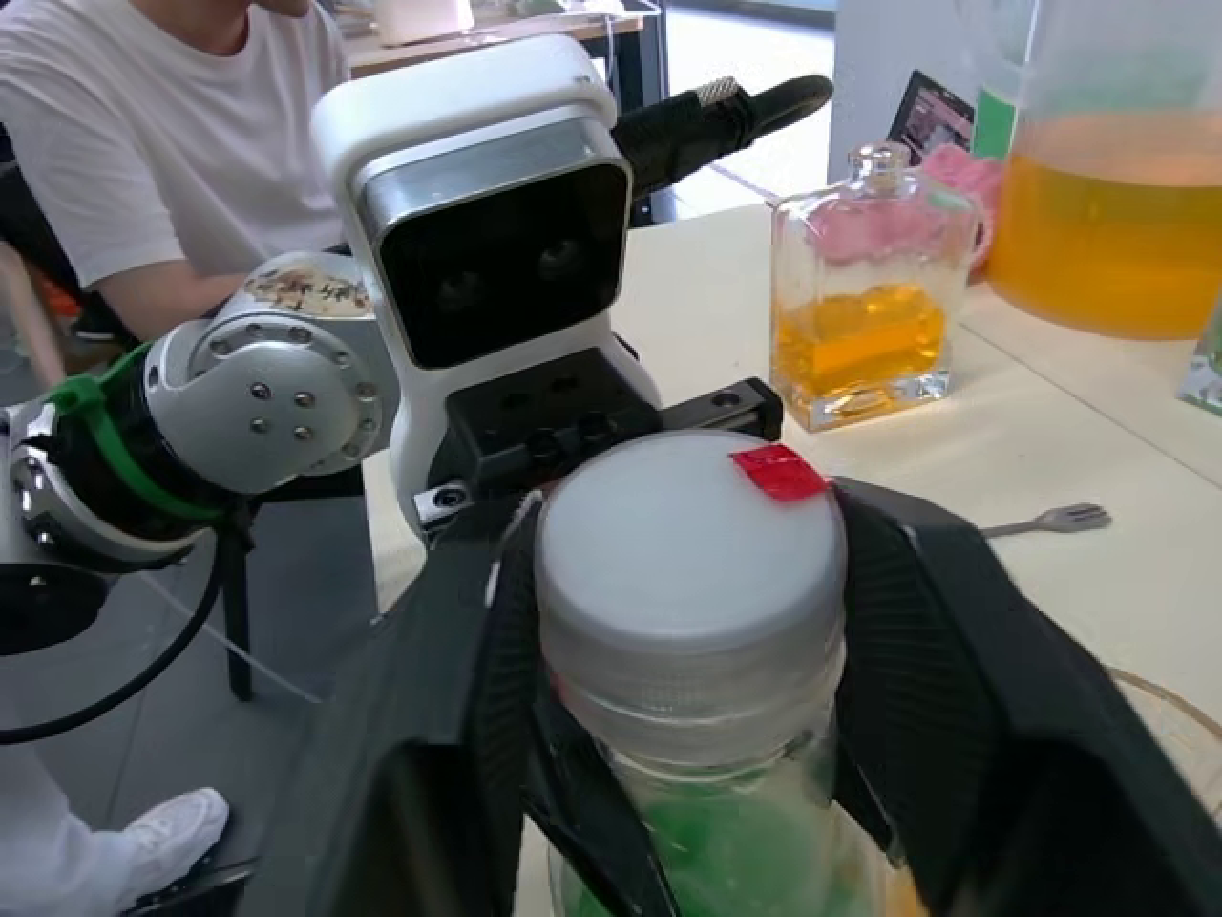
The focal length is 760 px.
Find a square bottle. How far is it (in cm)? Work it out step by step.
Position in the image: (863, 306)
Endpoints: (873, 418), (877, 146)
Span in the image = √((877 - 873)² + (418 - 146)²) = 272 px
True span ≈ 14.4 cm
Distance = focal length · true span / span in the image = 760 · 14.4 / 272 = 40.2 cm
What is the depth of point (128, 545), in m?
0.23
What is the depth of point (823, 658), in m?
0.08
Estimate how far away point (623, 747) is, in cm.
9.0
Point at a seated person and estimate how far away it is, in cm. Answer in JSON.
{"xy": [163, 144], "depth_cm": 81.6}
